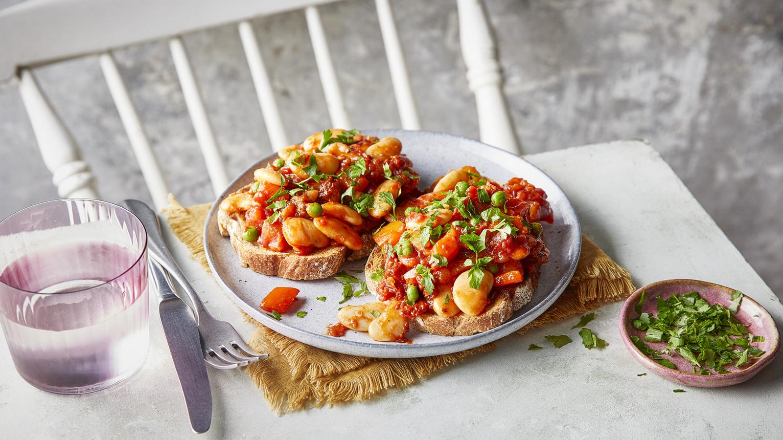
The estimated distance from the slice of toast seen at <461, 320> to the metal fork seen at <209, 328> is seventeen centimetres.
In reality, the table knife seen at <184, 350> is two centimetres wide.
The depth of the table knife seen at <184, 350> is sixty centimetres.
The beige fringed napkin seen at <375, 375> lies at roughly sixty centimetres from the camera.
